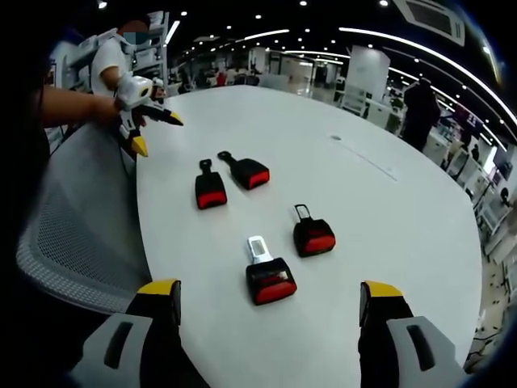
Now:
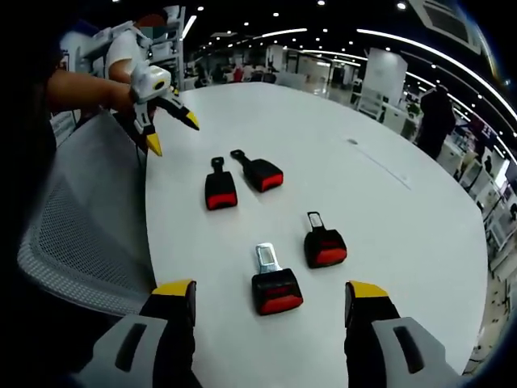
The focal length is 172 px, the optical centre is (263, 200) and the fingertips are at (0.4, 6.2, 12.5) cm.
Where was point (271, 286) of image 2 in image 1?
[264, 275]
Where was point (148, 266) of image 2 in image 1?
[143, 265]
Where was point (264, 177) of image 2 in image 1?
[251, 175]
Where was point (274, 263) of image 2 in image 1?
[265, 254]
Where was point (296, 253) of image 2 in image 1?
[286, 243]
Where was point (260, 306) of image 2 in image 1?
[255, 296]
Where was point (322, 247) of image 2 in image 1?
[311, 236]
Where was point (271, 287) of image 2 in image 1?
[265, 276]
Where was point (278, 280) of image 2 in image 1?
[271, 270]
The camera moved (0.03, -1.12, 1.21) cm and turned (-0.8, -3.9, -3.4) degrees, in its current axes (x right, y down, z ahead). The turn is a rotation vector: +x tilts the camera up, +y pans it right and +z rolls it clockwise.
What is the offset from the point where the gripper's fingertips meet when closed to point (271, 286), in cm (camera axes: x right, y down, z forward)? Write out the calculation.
Same point in image 1: (264, 275)
Lens distortion: too large to triangulate
Depth by eye ≈ 17.0 cm
Right of the camera ≈ 0.8 cm
Down from the camera ≈ 9.3 cm
Offset = (right, down, depth) - fingertips = (0.8, 9.3, 17.0) - (0.4, 6.2, 12.5) = (0.4, 3.1, 4.5) cm
Between the fingers? no
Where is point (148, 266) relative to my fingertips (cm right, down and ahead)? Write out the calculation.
Same point in image 1: (143, 265)
Lens distortion: too large to triangulate
Depth by eye ≈ 21.4 cm
Right of the camera ≈ -18.4 cm
Down from the camera ≈ 10.4 cm
Offset = (right, down, depth) - fingertips = (-18.4, 10.4, 21.4) - (0.4, 6.2, 12.5) = (-18.8, 4.2, 8.9) cm
Between the fingers? no
